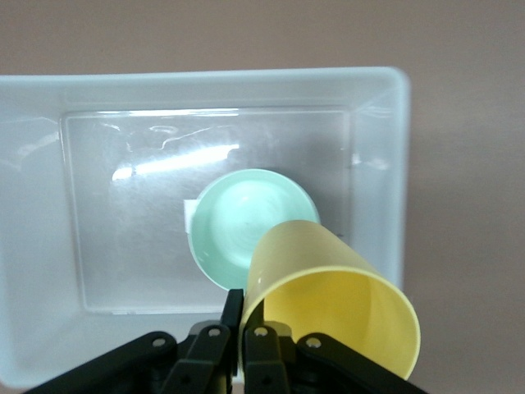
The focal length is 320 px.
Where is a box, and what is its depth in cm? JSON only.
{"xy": [33, 206], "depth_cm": 28.3}
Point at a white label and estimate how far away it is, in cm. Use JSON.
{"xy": [189, 215], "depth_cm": 33.4}
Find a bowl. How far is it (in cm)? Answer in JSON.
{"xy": [247, 217], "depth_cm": 33.5}
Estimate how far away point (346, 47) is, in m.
0.32
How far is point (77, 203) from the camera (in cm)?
33.0
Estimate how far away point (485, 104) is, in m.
0.32
